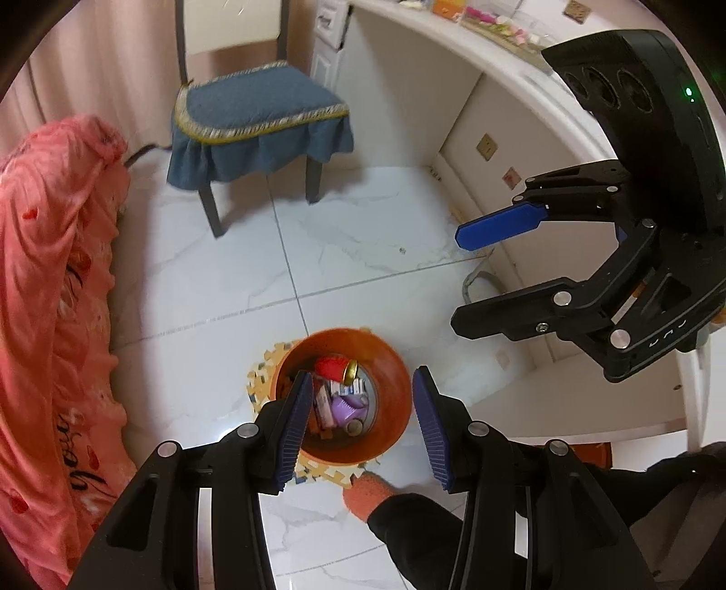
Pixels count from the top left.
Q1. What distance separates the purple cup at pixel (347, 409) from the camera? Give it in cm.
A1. about 58.4 centimetres

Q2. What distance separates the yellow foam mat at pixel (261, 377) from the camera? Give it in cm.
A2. about 67.2 centimetres

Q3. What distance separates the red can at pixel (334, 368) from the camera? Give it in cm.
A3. about 59.9 centimetres

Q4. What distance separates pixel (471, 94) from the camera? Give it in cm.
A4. about 77.4 centimetres

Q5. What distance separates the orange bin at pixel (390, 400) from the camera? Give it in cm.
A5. about 52.5 centimetres

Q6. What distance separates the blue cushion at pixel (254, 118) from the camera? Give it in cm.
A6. about 49.6 centimetres

